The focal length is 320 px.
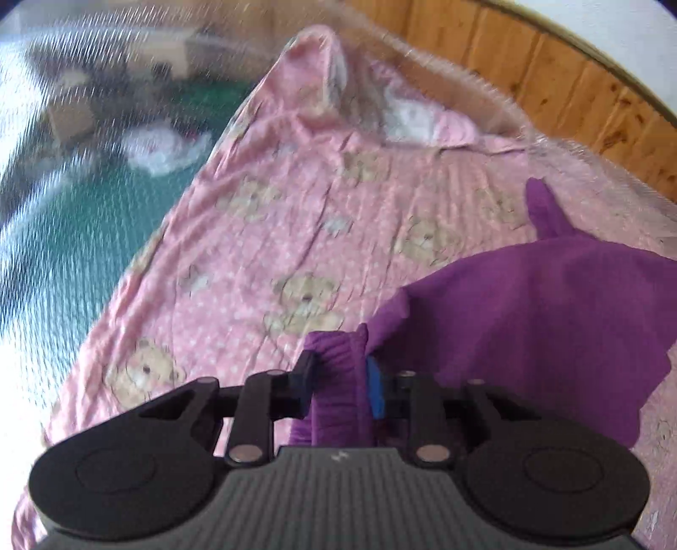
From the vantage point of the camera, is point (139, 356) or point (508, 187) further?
point (508, 187)

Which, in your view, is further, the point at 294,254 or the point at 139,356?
the point at 294,254

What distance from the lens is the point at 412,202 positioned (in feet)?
1.008

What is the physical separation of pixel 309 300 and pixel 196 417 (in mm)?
169

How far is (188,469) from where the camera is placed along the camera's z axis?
0.166ft

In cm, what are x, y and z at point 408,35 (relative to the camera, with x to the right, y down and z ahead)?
(8.7, -32.9, 31.0)

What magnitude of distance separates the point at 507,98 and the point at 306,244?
30.8 cm

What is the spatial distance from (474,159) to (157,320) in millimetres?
403

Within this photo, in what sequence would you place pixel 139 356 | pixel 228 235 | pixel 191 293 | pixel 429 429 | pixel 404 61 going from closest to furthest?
pixel 429 429 < pixel 139 356 < pixel 191 293 < pixel 228 235 < pixel 404 61

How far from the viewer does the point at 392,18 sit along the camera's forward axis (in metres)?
0.292

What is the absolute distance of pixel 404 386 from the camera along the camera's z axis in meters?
0.098

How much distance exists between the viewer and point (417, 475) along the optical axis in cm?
5.3

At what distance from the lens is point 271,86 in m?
0.294

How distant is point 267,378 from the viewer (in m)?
0.096

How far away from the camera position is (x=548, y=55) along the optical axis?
27.7 centimetres

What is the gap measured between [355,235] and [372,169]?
10.2 centimetres

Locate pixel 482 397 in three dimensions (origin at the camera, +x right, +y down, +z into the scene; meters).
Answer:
(0.041, 0.032, 0.082)
